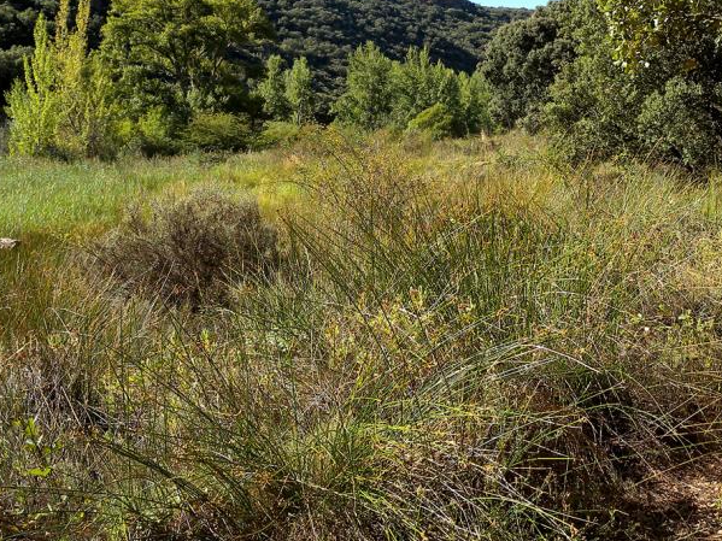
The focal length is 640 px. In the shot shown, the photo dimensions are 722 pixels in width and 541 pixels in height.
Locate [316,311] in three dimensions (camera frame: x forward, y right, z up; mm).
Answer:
(2756, -181, -165)

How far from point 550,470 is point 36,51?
78.0ft

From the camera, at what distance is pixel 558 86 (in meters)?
9.90

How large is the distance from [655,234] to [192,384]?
9.45ft

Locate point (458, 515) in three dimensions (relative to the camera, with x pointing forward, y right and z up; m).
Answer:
(1.79, 0.27, -0.66)

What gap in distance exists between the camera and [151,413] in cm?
222

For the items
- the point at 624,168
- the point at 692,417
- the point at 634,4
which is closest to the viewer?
the point at 692,417

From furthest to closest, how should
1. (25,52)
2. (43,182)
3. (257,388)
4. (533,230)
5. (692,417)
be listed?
(25,52) → (43,182) → (533,230) → (692,417) → (257,388)

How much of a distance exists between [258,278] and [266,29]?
30489mm

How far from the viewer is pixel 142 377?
2.21m

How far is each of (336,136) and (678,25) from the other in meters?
2.44

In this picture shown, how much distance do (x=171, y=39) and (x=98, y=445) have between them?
30.3 m

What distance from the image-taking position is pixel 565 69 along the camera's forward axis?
10060mm

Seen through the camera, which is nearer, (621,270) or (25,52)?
(621,270)

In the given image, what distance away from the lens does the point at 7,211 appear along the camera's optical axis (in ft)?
21.7

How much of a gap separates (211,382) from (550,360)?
3.69 feet

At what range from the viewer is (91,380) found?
2779 millimetres

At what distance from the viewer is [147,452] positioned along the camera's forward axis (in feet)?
6.66

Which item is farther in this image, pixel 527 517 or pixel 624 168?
pixel 624 168

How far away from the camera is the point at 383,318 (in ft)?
7.32

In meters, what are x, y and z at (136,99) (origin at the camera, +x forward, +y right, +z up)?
(28.77, -9.93, 7.72)

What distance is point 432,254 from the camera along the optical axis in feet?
9.37

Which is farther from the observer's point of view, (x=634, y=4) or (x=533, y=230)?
(x=634, y=4)
